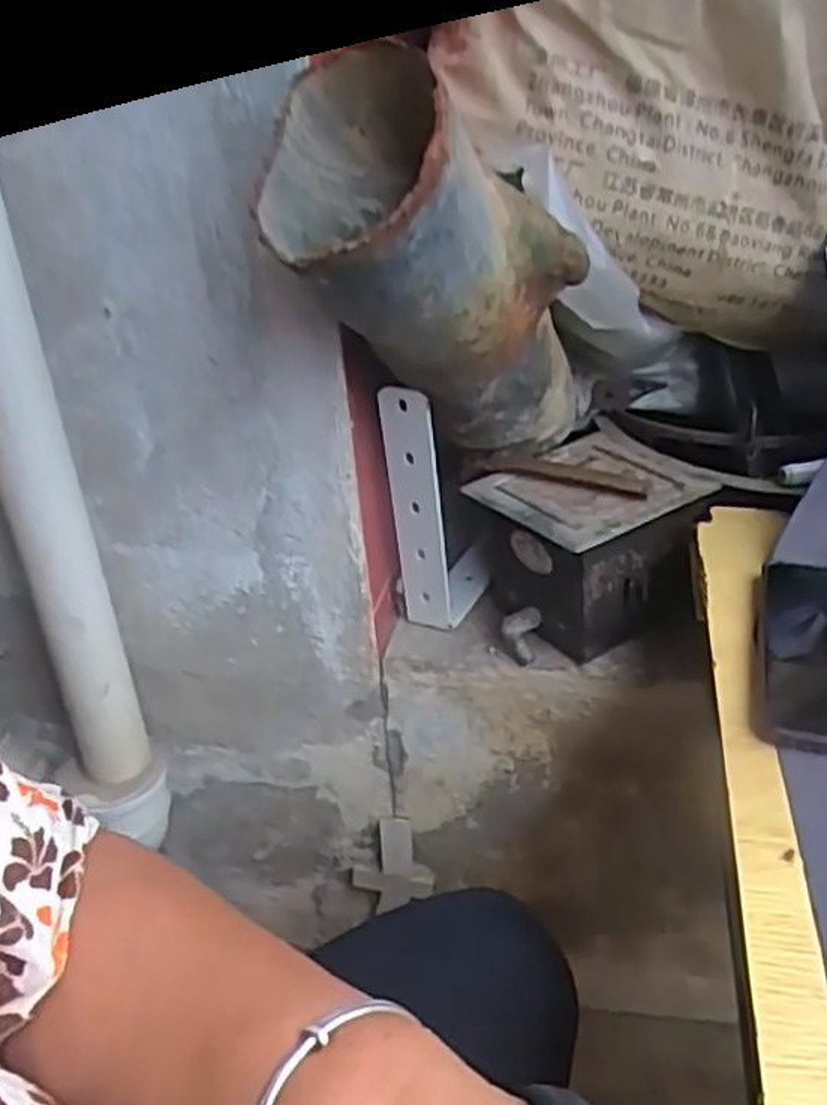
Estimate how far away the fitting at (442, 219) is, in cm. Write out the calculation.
Edge pixels: (290, 83), (573, 421)
True span ≈ 26.9 cm
Span in pixels = √((573 - 290)² + (421 - 83)²) = 441 px
Focal length ≈ 920 px
Distance = focal length × true span / span in pixels = 920 × 26.9 / 441 = 56.1 cm
